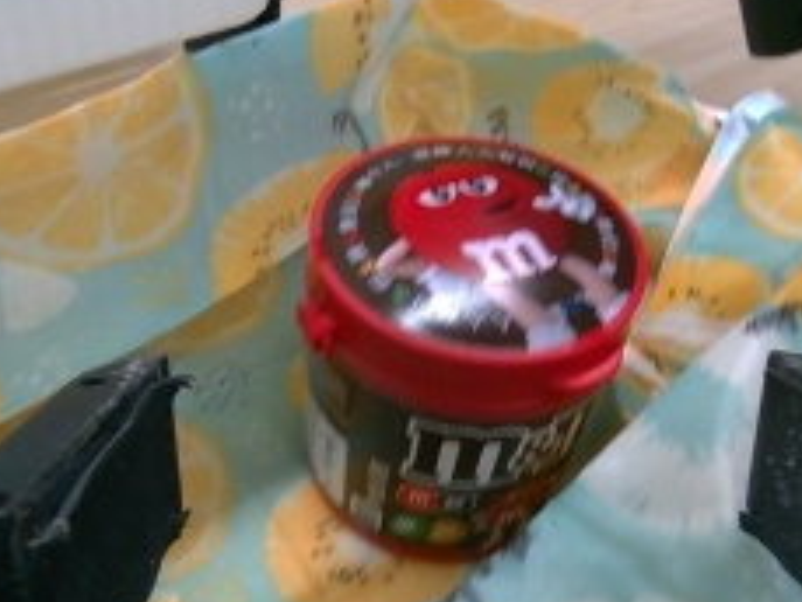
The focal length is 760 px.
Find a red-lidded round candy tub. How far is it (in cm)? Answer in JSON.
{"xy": [460, 355], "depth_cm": 11.8}
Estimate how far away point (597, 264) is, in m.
0.132
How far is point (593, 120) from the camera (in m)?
0.195
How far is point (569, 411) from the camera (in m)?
0.131
